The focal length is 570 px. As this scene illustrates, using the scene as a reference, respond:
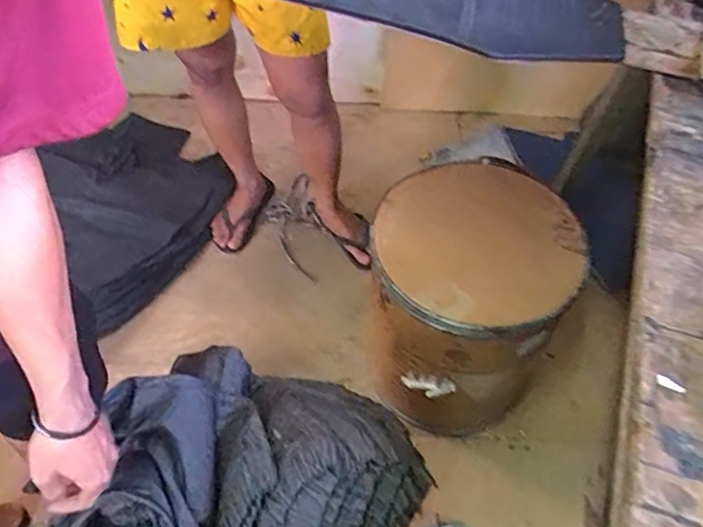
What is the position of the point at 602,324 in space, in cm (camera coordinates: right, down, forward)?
(58.7, 14.3, 134.2)

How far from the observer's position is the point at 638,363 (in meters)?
0.469

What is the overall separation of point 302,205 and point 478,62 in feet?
2.665

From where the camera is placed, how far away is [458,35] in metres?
0.624

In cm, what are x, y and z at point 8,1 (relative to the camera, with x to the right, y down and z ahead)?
(-16.9, -12.9, 27.9)

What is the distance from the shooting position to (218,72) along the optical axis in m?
1.329

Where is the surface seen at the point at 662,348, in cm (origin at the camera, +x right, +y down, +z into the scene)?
(25.2, 6.9, 46.7)

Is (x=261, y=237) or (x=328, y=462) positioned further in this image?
(x=261, y=237)

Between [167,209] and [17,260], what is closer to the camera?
[17,260]

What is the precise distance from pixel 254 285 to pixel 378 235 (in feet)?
1.972

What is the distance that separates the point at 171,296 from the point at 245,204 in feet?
1.045

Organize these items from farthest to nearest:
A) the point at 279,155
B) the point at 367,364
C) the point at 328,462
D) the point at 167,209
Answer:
the point at 279,155 → the point at 167,209 → the point at 367,364 → the point at 328,462

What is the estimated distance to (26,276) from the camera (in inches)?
16.95

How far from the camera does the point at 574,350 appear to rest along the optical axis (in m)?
1.368

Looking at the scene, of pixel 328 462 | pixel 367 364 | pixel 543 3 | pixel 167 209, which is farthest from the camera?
pixel 167 209

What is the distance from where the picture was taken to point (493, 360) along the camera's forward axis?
968mm

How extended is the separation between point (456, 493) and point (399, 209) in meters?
0.582

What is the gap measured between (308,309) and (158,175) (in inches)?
22.25

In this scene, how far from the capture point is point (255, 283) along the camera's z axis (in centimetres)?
150.7

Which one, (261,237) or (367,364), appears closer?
(367,364)

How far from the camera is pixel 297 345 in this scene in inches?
54.72

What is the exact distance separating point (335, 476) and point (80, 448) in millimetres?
257

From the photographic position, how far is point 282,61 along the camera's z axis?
1.136 meters
